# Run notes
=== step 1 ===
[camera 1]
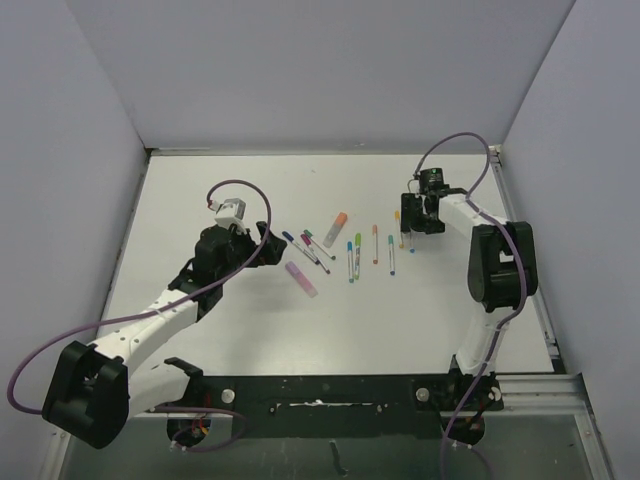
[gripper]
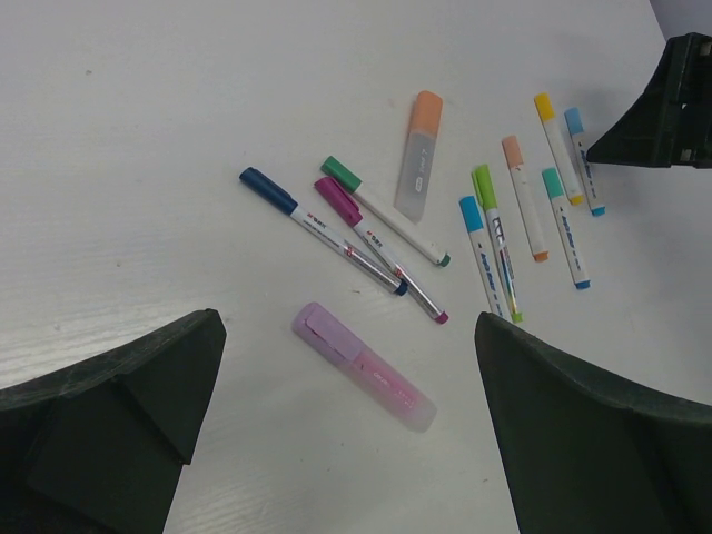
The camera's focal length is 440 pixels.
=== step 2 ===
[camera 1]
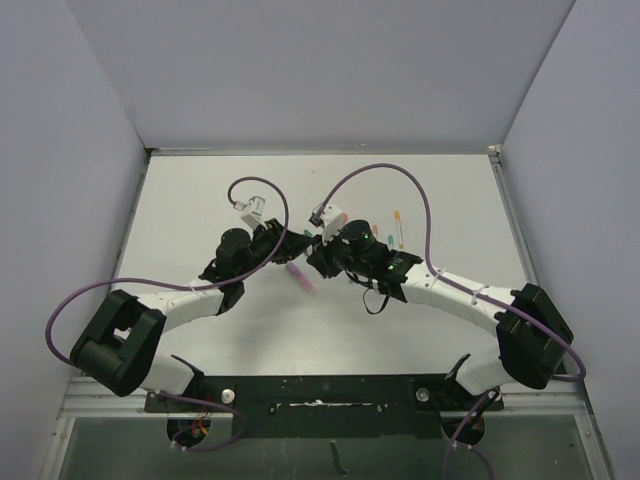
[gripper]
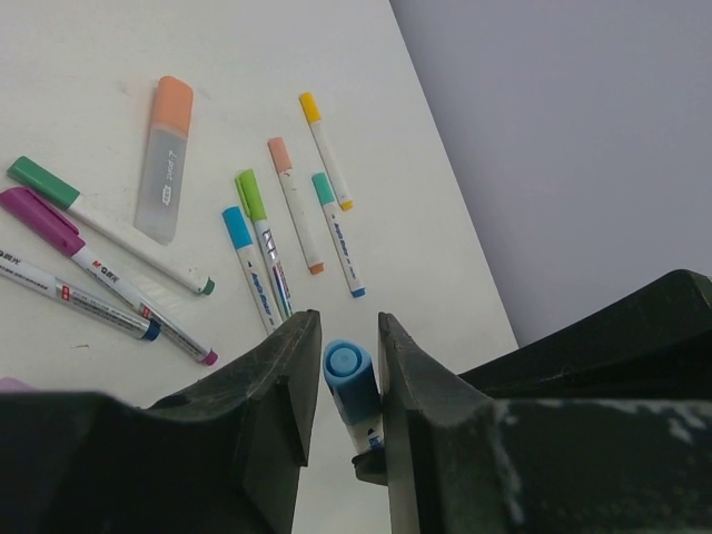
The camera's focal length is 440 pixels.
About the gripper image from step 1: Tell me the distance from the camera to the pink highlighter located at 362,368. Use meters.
0.284
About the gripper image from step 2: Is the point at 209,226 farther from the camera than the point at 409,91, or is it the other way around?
point at 409,91
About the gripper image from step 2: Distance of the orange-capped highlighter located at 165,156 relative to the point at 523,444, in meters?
0.292
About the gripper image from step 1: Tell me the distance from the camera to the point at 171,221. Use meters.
0.267
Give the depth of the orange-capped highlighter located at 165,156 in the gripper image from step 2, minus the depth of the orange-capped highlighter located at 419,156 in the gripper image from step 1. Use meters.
-0.073
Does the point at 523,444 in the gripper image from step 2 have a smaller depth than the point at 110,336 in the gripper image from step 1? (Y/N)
Y
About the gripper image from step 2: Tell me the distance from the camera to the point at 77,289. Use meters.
0.220
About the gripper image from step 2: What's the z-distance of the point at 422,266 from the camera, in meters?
0.529
